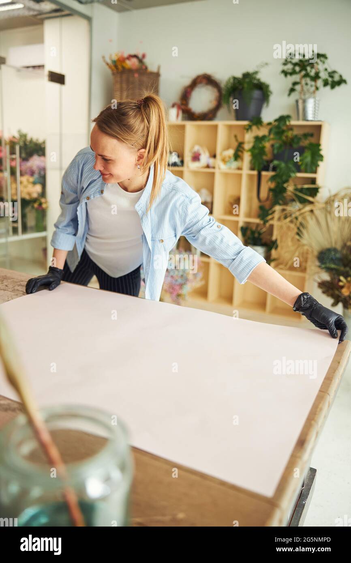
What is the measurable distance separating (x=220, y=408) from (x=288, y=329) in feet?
1.45

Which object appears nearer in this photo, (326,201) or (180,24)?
(326,201)

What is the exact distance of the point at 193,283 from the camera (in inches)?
128

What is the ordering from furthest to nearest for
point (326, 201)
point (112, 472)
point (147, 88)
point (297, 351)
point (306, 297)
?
point (147, 88) > point (326, 201) > point (306, 297) > point (297, 351) > point (112, 472)

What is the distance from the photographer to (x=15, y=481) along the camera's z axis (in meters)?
0.35

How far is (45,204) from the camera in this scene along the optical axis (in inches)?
162

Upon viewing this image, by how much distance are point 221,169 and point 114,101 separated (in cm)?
237

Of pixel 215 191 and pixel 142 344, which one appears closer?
pixel 142 344

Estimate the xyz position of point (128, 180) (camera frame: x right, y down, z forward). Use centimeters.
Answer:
(-18, -38, 167)

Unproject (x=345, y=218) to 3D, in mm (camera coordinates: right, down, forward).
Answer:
(1180, -438, 3074)

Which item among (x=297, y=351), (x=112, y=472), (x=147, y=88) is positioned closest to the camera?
(x=112, y=472)

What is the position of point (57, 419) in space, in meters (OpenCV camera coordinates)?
(-0.11, 0.13, 0.41)

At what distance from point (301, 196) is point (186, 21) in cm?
199

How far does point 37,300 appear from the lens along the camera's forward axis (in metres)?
1.24

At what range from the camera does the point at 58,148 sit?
4113 mm

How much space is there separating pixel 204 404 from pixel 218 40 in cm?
402

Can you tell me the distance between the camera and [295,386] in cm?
81

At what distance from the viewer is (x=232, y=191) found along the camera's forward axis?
425 cm

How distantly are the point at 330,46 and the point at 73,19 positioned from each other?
224 centimetres

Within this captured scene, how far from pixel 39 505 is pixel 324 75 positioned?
12.7ft

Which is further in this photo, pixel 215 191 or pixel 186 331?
pixel 215 191

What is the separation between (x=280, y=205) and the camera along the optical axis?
143 inches

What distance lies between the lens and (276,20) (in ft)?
12.2
